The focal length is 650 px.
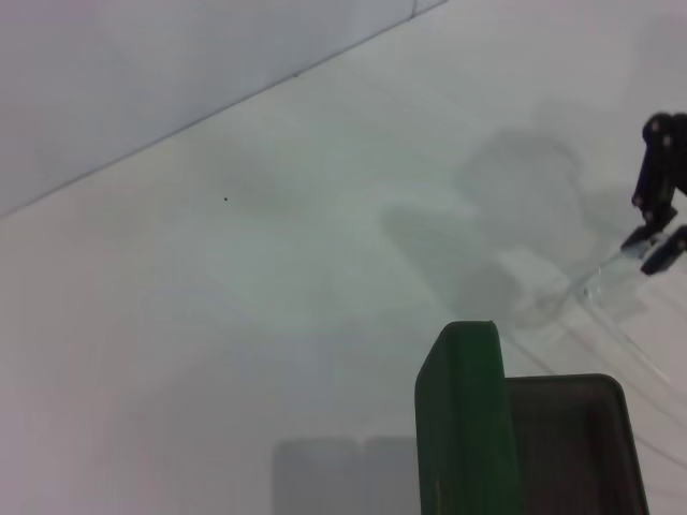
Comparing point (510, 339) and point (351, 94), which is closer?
point (510, 339)

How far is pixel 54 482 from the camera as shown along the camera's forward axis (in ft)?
0.980

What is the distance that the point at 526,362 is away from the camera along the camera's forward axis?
366mm

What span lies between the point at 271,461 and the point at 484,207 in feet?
0.740

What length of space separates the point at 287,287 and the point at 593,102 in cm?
31.5

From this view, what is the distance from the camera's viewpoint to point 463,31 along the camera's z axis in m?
0.581

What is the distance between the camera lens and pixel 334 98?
50.0cm

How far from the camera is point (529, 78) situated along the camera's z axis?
0.545 m

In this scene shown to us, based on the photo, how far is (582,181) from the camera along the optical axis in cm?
46.9

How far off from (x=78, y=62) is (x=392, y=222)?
8.07 inches

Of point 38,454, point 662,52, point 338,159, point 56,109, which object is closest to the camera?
point 38,454

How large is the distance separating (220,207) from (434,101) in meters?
0.200

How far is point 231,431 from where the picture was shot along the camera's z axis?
0.323m

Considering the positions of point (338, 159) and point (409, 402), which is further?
point (338, 159)

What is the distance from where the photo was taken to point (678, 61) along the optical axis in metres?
0.592

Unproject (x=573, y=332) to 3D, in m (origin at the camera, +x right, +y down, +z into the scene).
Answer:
(0.138, 0.042, 0.384)

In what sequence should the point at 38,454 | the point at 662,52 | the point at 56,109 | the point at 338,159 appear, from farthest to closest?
1. the point at 662,52
2. the point at 338,159
3. the point at 56,109
4. the point at 38,454

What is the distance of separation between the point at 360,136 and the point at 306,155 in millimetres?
45

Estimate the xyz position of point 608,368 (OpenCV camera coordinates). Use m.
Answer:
(0.152, 0.061, 0.369)

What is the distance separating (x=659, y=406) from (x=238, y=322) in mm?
233

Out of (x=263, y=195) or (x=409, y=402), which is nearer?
(x=409, y=402)

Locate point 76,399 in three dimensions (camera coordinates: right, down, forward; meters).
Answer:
(-0.128, 0.069, 0.325)

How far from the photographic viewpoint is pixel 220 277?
38.2 centimetres
